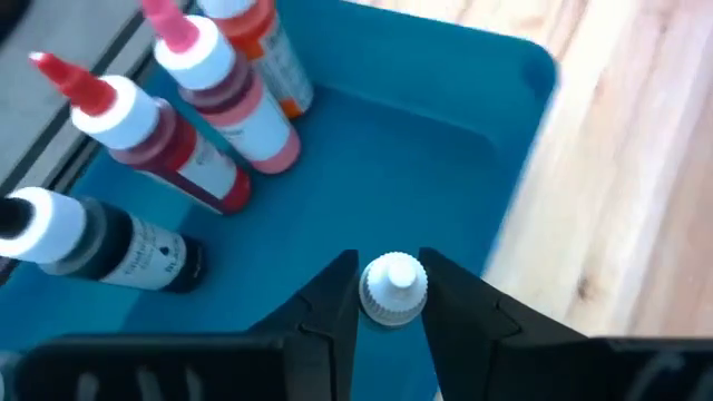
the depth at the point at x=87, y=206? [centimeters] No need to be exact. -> 15 centimetres
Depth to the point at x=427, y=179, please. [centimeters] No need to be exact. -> 21 centimetres
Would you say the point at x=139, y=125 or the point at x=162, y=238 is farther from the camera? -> the point at x=162, y=238
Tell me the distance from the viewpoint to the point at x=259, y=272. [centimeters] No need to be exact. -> 21 centimetres
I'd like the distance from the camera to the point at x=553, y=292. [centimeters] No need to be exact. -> 18 centimetres
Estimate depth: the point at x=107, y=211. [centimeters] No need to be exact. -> 15 centimetres
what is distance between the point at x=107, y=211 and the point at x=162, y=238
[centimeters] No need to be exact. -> 3 centimetres
